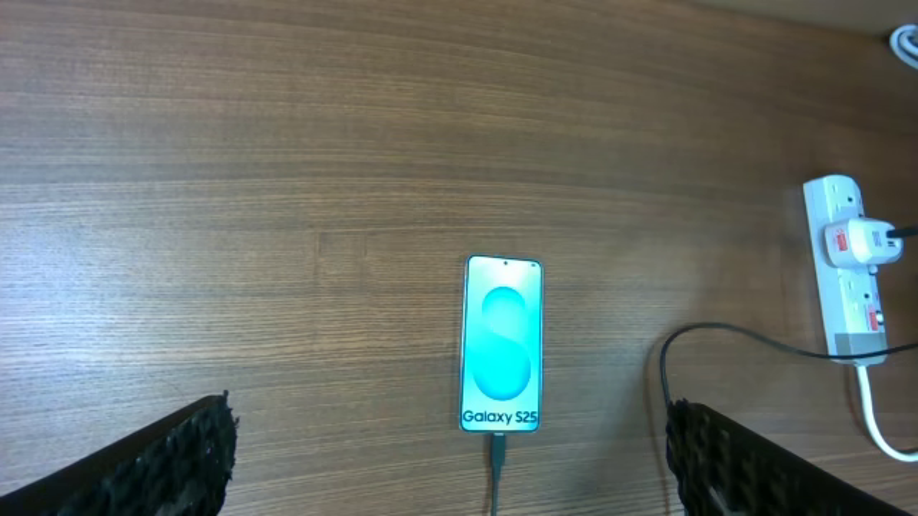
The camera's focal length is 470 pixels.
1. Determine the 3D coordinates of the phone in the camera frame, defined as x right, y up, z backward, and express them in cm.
3.7, -4.1, -39.9
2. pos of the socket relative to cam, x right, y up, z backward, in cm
41.6, -3.6, -49.0
